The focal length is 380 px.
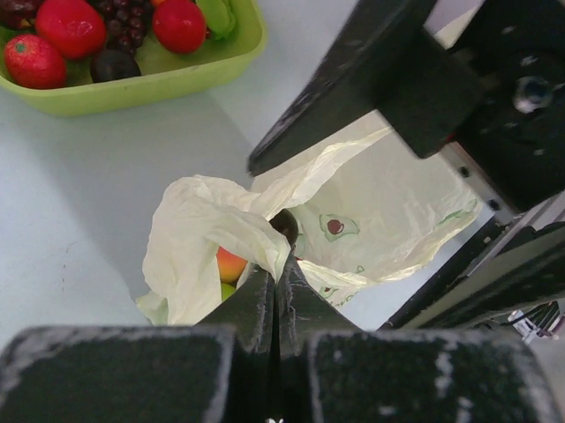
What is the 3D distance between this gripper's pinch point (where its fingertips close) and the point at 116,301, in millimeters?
352

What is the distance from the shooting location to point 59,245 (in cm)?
43.9

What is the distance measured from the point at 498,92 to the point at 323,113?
0.230 ft

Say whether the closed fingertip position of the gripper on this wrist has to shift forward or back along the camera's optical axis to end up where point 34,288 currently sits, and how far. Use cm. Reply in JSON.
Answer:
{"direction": "forward", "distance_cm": 26.7}

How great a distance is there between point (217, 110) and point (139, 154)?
0.438 ft

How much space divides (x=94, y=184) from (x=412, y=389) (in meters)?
0.510

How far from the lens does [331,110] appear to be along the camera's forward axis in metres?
0.163

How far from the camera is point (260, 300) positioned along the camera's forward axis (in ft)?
0.308

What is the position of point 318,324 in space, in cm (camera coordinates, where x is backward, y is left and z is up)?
(-8.0, -0.7, -2.4)

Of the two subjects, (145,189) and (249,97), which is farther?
(249,97)

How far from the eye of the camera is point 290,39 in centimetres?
65.5

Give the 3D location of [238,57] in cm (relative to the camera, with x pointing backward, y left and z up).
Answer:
(-51.1, 5.9, 20.8)

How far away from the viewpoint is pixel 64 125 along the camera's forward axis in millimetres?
493

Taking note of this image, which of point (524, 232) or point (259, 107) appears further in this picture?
point (524, 232)

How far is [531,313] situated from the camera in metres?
0.572

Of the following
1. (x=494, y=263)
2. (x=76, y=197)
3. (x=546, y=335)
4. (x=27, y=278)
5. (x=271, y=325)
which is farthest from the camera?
(x=546, y=335)

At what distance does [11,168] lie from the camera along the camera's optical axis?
45.5 centimetres

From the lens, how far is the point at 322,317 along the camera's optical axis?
8.3 cm

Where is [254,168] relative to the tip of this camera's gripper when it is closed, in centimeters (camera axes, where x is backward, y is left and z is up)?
(-1.7, 1.1, 3.8)

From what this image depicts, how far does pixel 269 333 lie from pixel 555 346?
673mm

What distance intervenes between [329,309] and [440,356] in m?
0.057

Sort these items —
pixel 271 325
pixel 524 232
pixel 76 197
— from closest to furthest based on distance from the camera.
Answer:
pixel 271 325 < pixel 76 197 < pixel 524 232

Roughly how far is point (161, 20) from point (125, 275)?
1.140 ft

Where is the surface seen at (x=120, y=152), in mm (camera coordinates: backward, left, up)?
(-499, 213, 77)

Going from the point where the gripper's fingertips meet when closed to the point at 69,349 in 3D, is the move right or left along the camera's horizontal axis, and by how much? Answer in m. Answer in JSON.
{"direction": "left", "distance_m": 0.017}

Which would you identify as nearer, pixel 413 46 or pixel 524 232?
pixel 413 46

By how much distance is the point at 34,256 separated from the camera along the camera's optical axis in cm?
42.7
